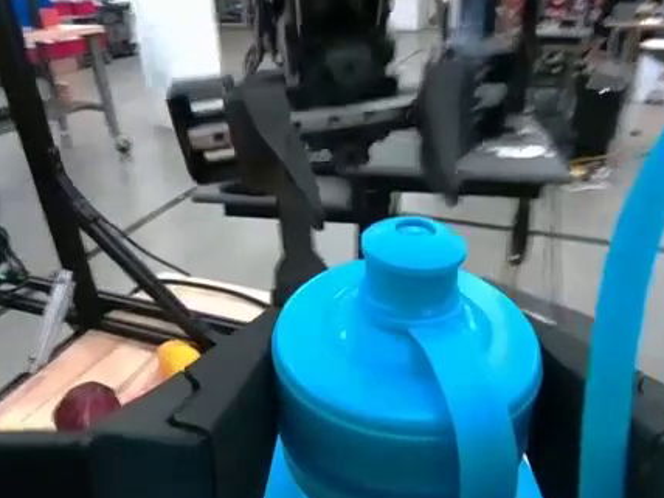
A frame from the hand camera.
<question>Judge whether pixel <658, 103> lies more than 300 cm away from the camera. Write 1 for yes and 0 for no.</question>
<answer>1</answer>
<question>Is the camera more than 20 cm away from pixel <526, 421>? Write 1 for yes and 0 for no.</question>
<answer>0</answer>
<question>Estimate the camera's range to pixel <169, 41>. Give it in centimeters. Just the number.</question>
<answer>370.4</answer>
<question>Which is farther away in this picture, pixel <405, 394> or pixel <639, 138>?</question>
<answer>pixel <639, 138></answer>
<question>Please report the distance between the lens and pixel <6, 388>. Give it in centimeters. Just the number.</question>
<answer>70.5</answer>
<question>What distance is pixel <307, 396> from the camera at? Give it in centimeters. Just the number.</question>
<answer>7.8</answer>
<question>How far is it from pixel <6, 388> over to pixel <639, 138>? Give it in centimeters. Just the number.</question>
<answer>444.5</answer>
